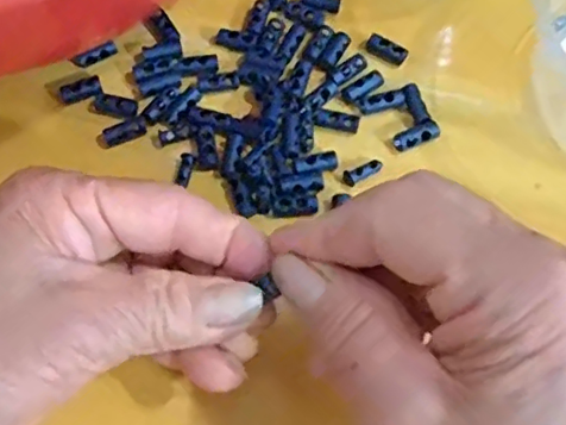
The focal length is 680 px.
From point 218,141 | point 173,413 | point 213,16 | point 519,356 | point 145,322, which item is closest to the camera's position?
point 519,356

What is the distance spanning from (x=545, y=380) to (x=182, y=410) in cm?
13.7

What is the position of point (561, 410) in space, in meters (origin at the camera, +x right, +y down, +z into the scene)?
(0.061, 0.043, 0.155)

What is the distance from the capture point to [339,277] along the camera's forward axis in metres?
0.194

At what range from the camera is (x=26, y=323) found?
0.177 metres

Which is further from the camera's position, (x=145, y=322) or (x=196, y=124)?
(x=196, y=124)

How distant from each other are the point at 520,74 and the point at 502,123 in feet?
0.084

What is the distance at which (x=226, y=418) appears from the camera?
24.7cm

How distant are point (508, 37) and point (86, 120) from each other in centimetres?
19.3

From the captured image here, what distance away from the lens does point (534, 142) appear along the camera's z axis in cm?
29.7

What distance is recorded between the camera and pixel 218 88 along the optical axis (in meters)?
0.298

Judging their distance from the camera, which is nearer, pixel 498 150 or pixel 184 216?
pixel 184 216

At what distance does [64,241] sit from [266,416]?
102 millimetres

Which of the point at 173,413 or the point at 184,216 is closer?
the point at 184,216

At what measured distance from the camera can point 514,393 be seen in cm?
15.5

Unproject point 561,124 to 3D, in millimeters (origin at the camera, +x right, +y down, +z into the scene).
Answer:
(118, -38, 300)

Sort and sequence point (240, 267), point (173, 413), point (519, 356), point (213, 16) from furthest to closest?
point (213, 16), point (173, 413), point (240, 267), point (519, 356)

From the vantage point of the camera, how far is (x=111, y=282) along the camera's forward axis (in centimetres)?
19.3

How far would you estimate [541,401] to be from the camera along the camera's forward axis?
15.4 centimetres

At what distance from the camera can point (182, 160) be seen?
11.11 inches

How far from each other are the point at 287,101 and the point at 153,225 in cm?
11.3

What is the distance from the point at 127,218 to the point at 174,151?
91 mm

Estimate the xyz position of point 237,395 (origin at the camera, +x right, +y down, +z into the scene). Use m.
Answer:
(-0.017, 0.067, 0.249)
